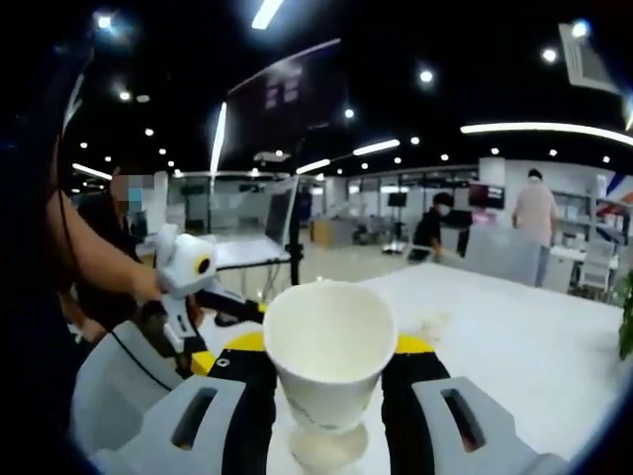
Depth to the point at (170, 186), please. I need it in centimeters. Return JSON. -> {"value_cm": 490.9}
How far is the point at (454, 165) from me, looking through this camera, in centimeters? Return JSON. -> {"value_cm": 468.1}
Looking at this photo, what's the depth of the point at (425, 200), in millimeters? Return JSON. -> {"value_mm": 5400}
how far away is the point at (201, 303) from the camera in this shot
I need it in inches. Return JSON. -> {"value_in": 9.7}
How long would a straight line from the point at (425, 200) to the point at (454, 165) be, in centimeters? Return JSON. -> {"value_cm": 133.2}
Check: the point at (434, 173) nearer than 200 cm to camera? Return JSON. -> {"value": false}
